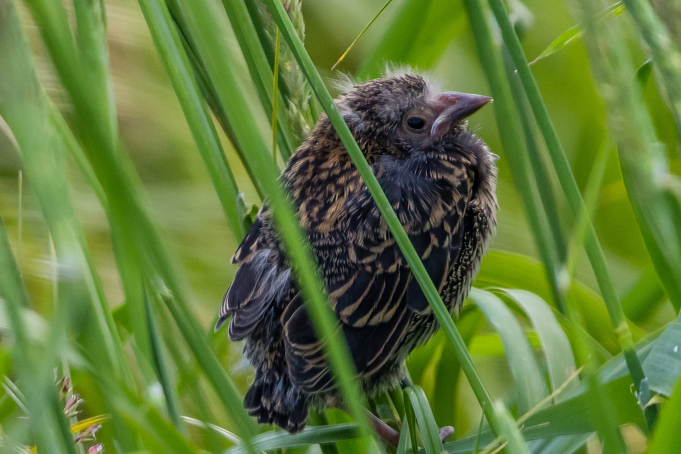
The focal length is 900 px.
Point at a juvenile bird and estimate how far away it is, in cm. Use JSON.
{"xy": [366, 243], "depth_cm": 24.5}
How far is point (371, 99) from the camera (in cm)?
28.5
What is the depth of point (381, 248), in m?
0.244
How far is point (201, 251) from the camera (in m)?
0.335
